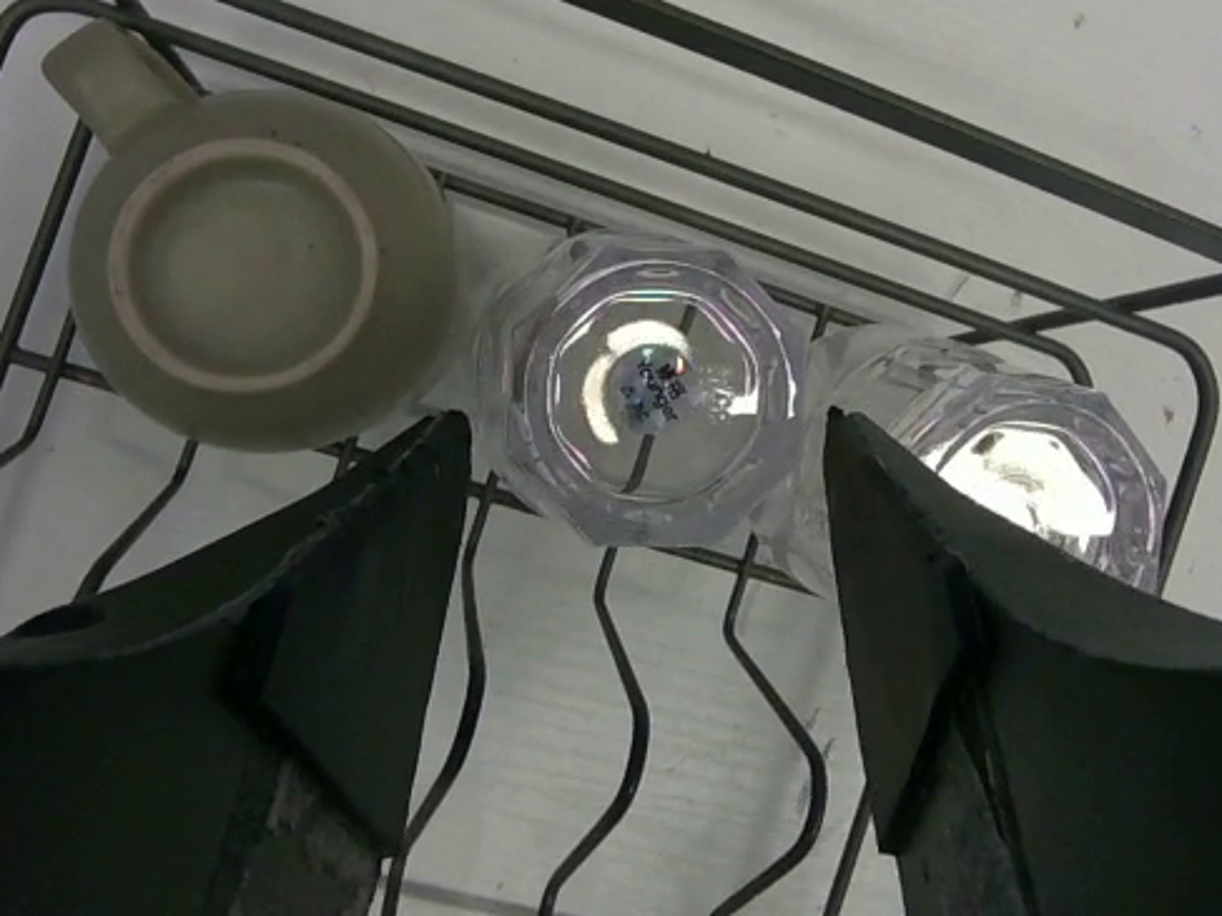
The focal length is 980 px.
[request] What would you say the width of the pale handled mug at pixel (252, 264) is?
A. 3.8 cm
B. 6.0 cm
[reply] B
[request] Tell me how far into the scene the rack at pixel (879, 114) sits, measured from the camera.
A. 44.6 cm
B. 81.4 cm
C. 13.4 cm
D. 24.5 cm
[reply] C
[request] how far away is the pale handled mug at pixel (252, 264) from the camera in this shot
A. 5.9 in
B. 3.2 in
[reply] A
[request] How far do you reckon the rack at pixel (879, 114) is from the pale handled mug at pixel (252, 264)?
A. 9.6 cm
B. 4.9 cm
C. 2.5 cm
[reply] A
